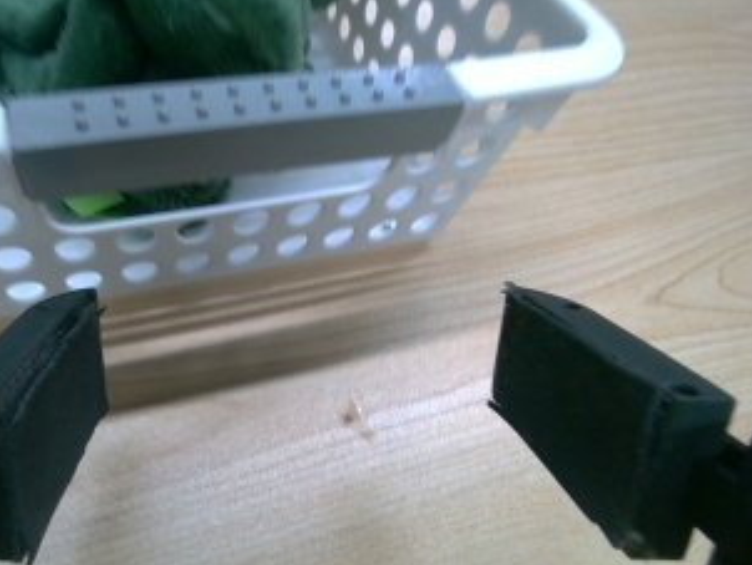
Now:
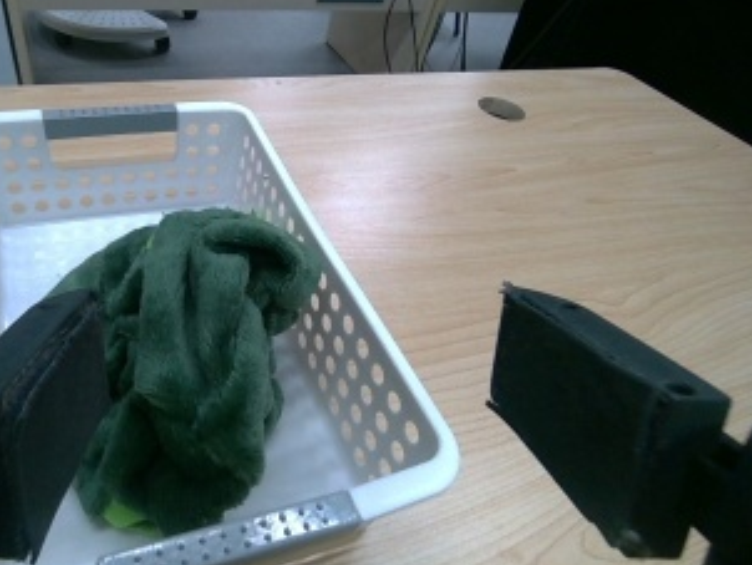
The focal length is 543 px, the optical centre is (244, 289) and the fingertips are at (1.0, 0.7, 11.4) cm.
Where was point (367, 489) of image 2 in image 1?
[478, 66]
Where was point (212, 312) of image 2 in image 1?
out of view
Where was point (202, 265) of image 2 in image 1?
out of view
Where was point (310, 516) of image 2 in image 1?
[383, 86]
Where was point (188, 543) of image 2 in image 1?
[170, 96]
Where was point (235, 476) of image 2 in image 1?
[253, 55]
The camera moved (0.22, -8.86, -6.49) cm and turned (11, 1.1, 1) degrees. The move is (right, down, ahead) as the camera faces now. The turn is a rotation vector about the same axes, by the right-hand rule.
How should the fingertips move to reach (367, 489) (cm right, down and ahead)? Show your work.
Same point in image 1: (478, 66)
Lens distortion: small
Corrected for the turn = (478, 66) rotated by (-11, -1.1, -1) degrees = (450, 178)
Disparity in y = 178 − 489 = -311 px
Pixels from centre = 178 − 289 = -111 px
Depth = (focal length × move down − pixels from centre × move ahead) ÷ disparity = (543 × (-8.86) − (-111) × (-6.49)) ÷ (-311) = (-4810.98 − 720.39) ÷ (-311) = -5531.37 ÷ (-311) = 17.8 cm
Right of the camera = (x − centre x) × depth ÷ focal length = (367 − 244) × 17.8 ÷ 543 = 4.0 cm
Down from the camera = (y − centre y) × depth ÷ focal length = (489 − 289) × 17.8 ÷ 543 = 6.6 cm
From the fingertips = (right, down, depth) − fingertips = (4.0, 6.6, 17.8) − (1.0, 0.7, 11.4) = (3.0, 5.9, 6.4) cm
Between the fingers? no
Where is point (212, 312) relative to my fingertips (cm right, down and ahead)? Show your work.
Same point in image 1: out of view, so can't triangulate
Depth ≈ 19.6 cm
Right of the camera = (x − centre x) × depth ÷ focal length = (212 − 244) × 19.6 ÷ 543 = -1.2 cm
Down from the camera = (y − centre y) × depth ÷ focal length = (312 − 289) × 19.6 ÷ 543 = 0.8 cm
From the fingertips = (right, down, depth) − fingertips = (-1.2, 0.8, 19.6) − (1.0, 0.7, 11.4) = (-2.2, 0.1, 8.2) cm
Between the fingers? no
